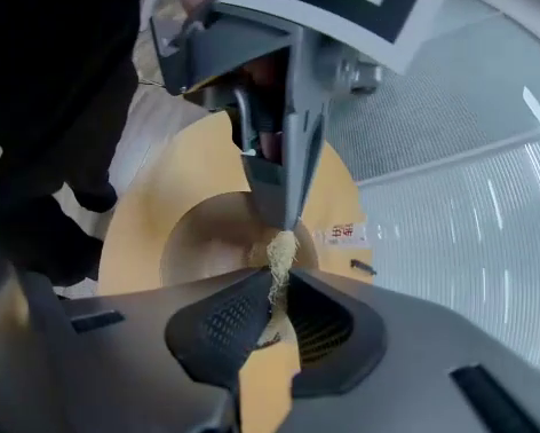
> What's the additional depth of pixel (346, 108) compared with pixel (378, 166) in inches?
10.0in
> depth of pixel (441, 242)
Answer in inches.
23.4in
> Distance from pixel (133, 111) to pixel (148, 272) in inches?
42.1in
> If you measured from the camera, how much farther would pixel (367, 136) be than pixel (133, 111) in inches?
8.9in
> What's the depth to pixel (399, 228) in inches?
29.9in
